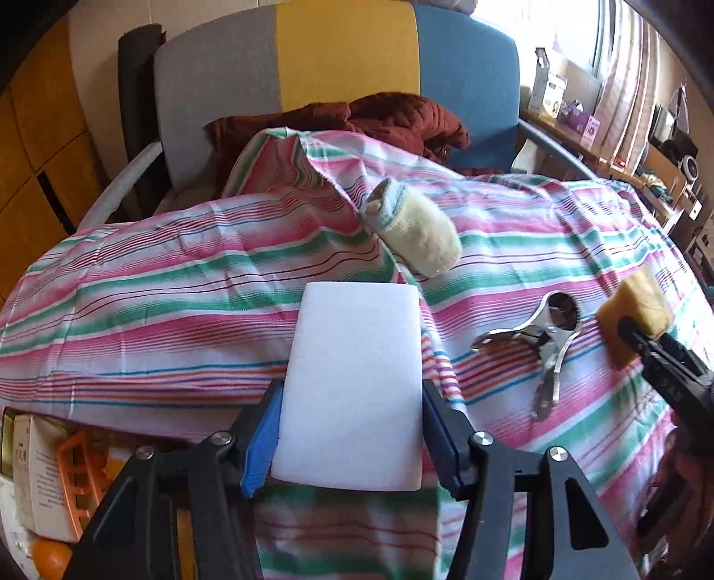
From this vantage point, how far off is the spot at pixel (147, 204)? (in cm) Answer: The z-distance from the camera to the spot at pixel (147, 204) is 66.7 cm.
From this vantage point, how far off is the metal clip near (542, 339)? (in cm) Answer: The z-distance from the camera to the metal clip near (542, 339) is 15.3 cm.
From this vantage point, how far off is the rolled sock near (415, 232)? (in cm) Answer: The z-distance from the camera to the rolled sock near (415, 232) is 17.4 cm.
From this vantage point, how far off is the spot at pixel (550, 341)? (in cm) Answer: The z-distance from the camera to the spot at pixel (550, 341) is 14.6 cm.
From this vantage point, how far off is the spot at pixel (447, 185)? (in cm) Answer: The z-distance from the camera to the spot at pixel (447, 185) is 28.3 cm.
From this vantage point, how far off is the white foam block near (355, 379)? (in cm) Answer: The z-distance from the camera to the white foam block near (355, 379) is 11.1 cm.
